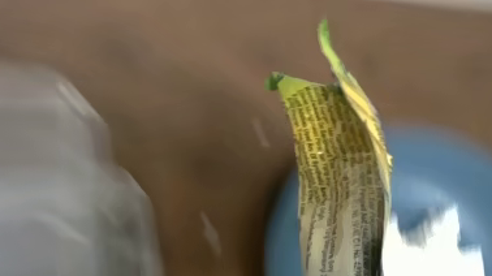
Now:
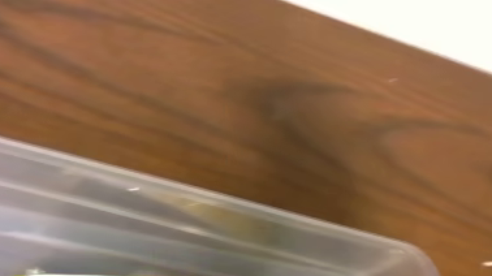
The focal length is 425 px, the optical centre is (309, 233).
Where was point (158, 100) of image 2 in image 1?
out of view
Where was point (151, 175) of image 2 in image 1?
out of view
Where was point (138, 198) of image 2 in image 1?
out of view
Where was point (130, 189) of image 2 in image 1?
out of view
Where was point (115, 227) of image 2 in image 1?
out of view
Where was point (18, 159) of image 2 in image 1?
out of view
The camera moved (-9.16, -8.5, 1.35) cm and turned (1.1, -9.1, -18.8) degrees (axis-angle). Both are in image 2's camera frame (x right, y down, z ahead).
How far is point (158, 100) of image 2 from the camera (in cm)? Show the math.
Same point in image 1: out of view, so can't triangulate
Estimated depth ~ 28.6 cm
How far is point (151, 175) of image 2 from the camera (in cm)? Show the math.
Same point in image 1: out of view, so can't triangulate
Estimated depth ~ 26.7 cm
